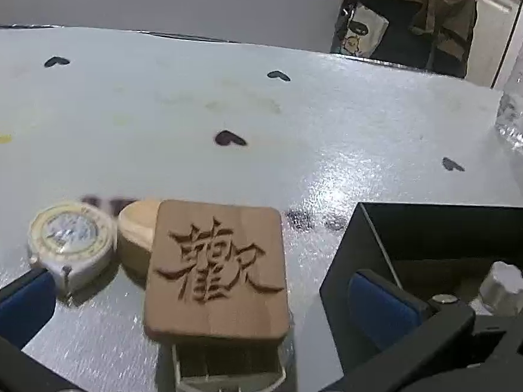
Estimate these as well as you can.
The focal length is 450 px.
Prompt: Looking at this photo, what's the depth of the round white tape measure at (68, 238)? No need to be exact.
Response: ~9 inches

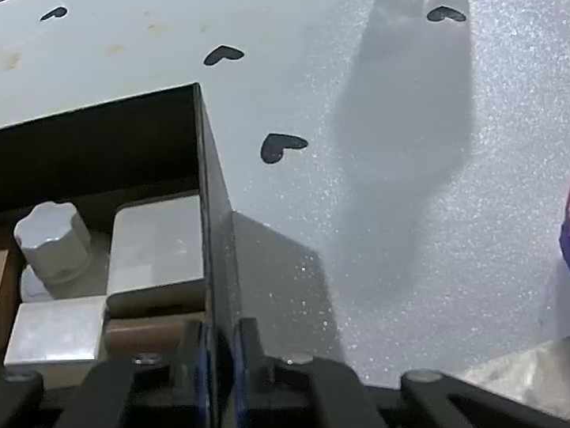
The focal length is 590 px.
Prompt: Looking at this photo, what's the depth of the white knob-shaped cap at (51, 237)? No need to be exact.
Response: ~9 inches

